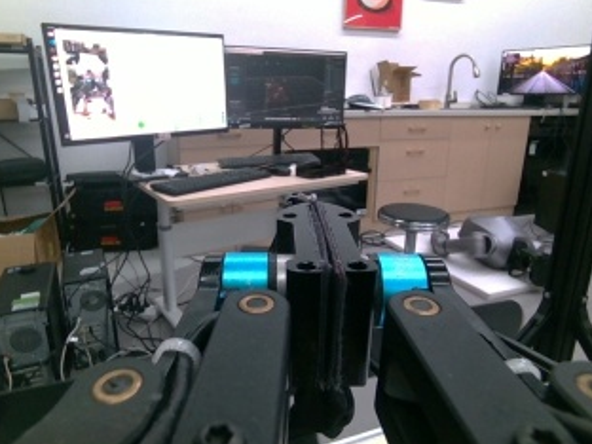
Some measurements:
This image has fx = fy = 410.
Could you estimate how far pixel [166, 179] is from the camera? 139.4 centimeters
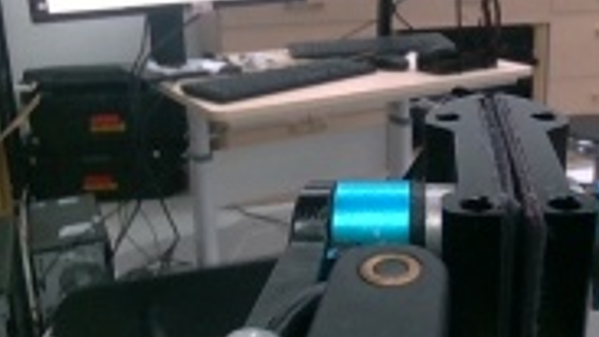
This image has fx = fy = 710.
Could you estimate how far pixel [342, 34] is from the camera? 249.5 centimeters
